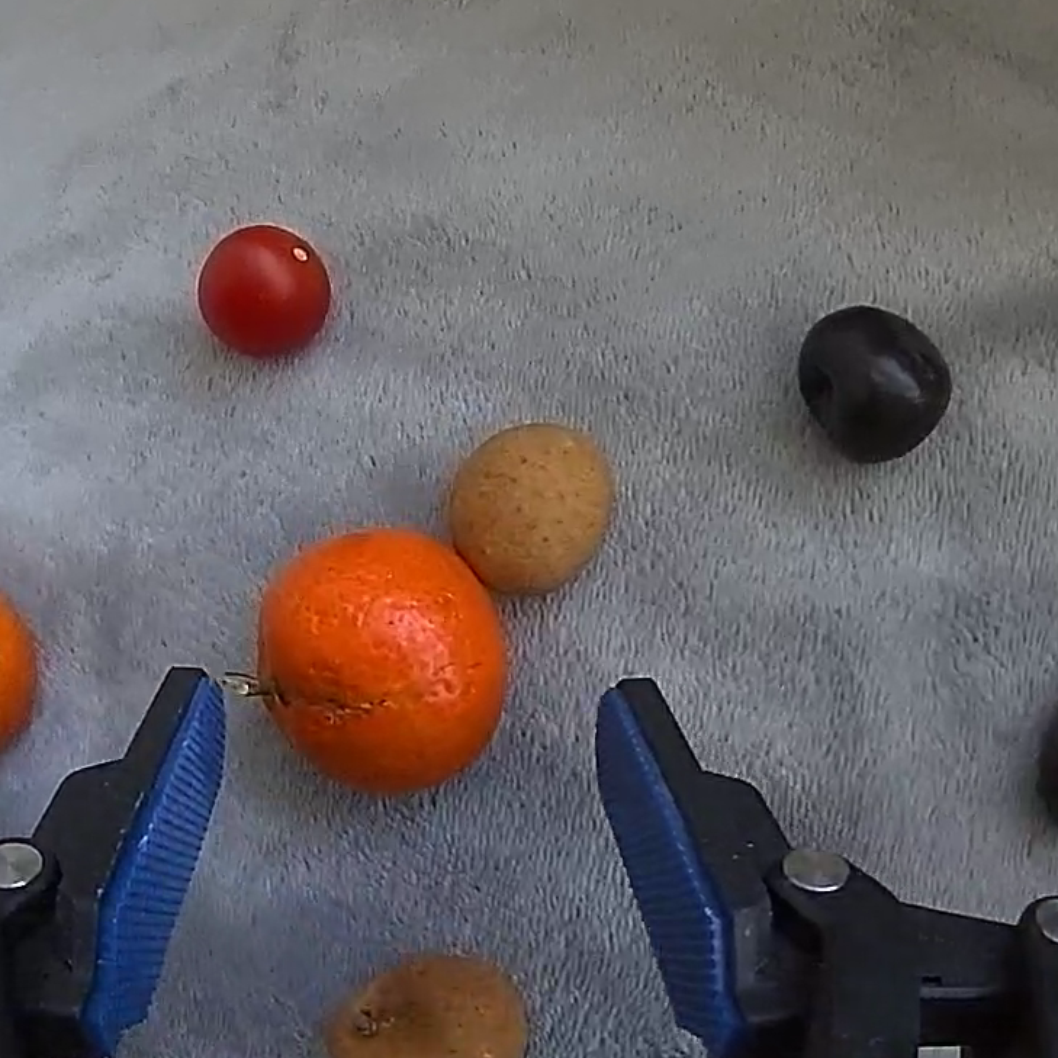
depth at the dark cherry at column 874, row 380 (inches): 4.7
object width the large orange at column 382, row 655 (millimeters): 36
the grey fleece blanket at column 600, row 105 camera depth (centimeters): 16.3
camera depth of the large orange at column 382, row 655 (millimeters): 119
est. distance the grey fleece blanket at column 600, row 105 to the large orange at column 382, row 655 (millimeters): 114
